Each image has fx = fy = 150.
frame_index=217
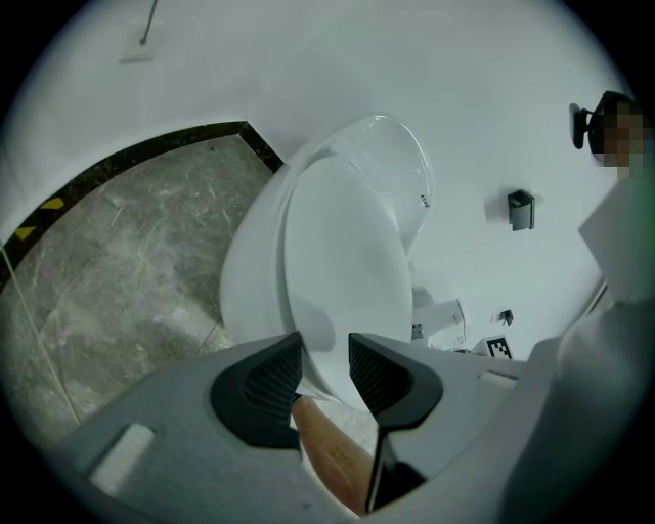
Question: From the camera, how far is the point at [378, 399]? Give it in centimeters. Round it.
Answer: 7

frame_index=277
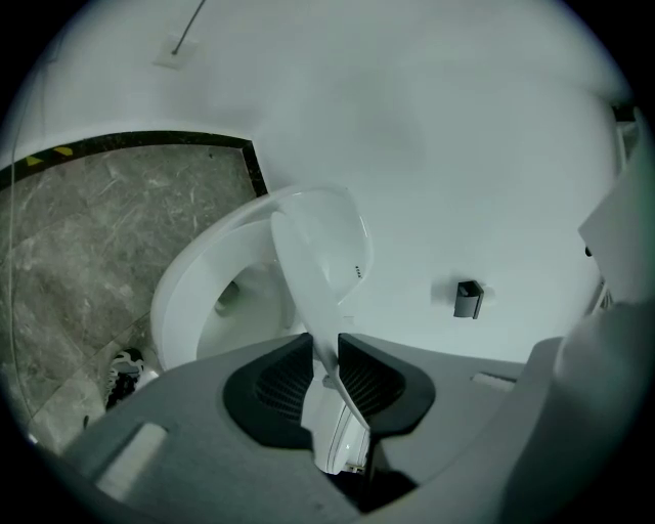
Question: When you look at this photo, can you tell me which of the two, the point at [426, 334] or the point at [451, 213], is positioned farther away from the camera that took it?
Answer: point at [426, 334]

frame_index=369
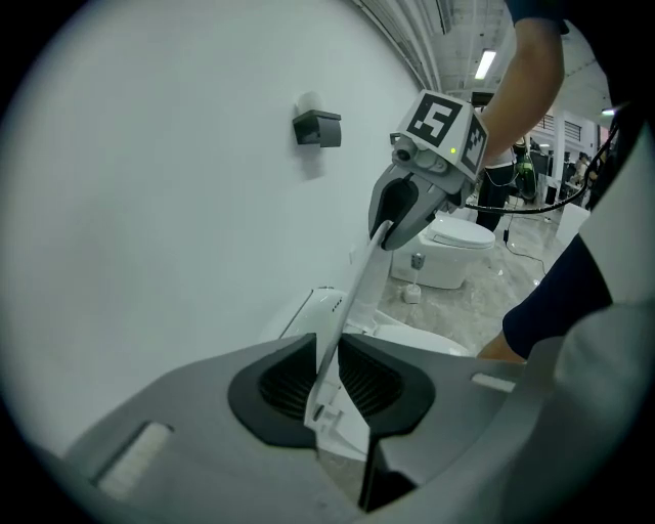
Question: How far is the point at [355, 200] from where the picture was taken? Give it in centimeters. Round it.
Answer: 90

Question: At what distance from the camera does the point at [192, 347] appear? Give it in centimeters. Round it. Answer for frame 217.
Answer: 32

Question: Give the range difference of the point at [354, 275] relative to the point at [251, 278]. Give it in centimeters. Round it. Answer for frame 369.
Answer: 59

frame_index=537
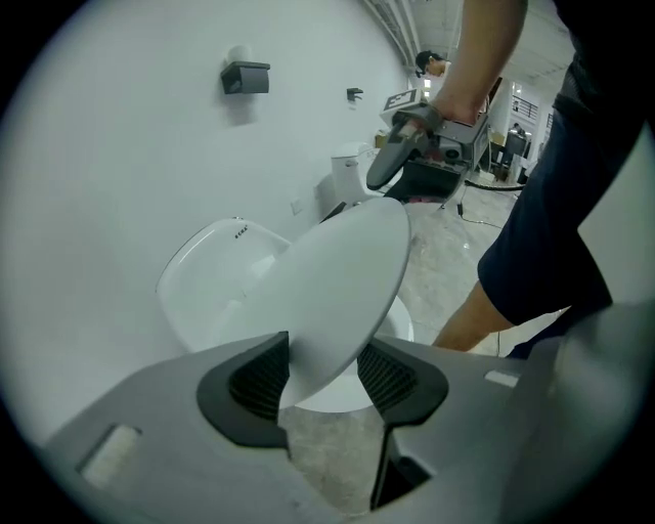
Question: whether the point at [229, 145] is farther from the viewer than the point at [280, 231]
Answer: nope

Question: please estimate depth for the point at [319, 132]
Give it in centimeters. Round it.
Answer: 90

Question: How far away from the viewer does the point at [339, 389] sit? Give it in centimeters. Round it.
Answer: 25

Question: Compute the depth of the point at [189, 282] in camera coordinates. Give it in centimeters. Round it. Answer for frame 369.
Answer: 35

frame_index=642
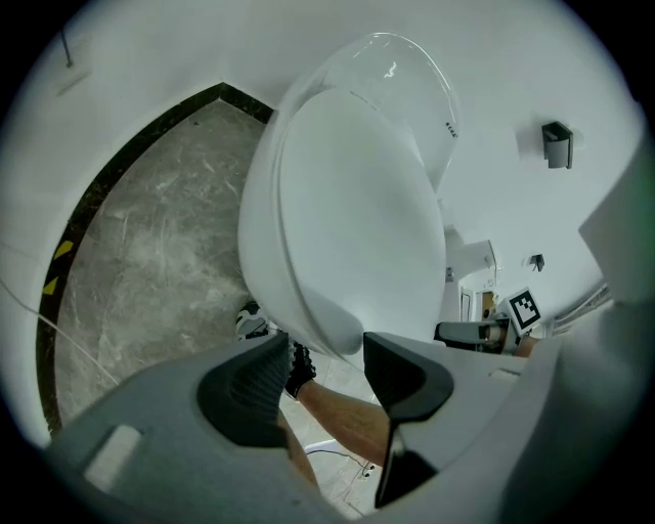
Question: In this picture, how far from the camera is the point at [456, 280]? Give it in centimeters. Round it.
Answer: 73

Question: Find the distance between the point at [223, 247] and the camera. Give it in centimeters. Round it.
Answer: 44

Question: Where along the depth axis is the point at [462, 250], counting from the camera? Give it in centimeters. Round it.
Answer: 76

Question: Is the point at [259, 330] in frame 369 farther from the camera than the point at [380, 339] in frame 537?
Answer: yep

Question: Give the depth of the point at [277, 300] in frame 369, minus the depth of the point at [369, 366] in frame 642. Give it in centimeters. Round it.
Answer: 53

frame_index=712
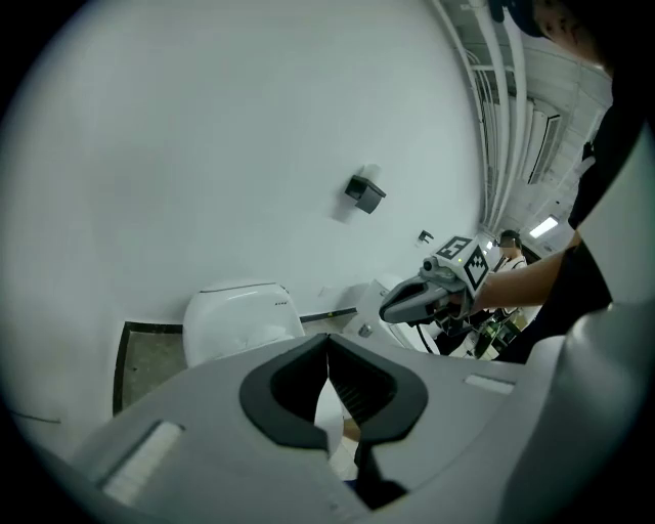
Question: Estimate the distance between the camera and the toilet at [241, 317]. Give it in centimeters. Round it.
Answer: 45

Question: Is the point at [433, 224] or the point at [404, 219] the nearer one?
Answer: point at [404, 219]

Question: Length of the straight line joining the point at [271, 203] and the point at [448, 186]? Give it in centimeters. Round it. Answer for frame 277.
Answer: 70

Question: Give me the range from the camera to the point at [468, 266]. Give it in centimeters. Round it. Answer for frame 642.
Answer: 70

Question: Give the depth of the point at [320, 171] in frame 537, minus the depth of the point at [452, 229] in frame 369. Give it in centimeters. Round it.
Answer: 23

